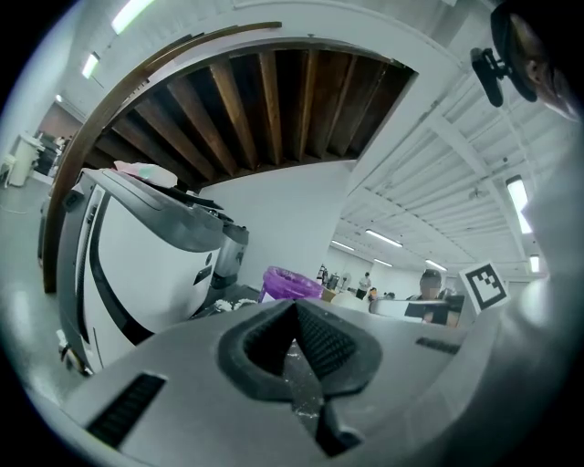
Q: Nearer to camera: the surface at (302, 181), or the surface at (416, 223)? Tell me briefly.
A: Closer: the surface at (302, 181)
Q: What's the z-distance of the surface at (382, 243) from the camera (m)? Tell me briefly.
A: Around 4.00 m.
Q: What's the 3D distance the surface at (382, 243) to the surface at (224, 274) (m)? Tell me briefly.
A: About 4.56 m.
Q: Are the camera and the surface at (258, 135) separated by more than 2.7 m? Yes or no?
A: no
Q: What distance is the surface at (366, 233) from the camera at (m)? Tell me briefly.
A: 3.84 m, roughly.
